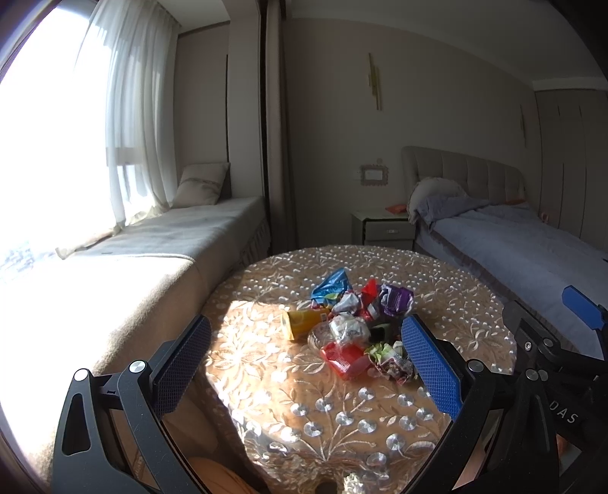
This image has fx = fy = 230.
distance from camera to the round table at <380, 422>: 23.7 centimeters
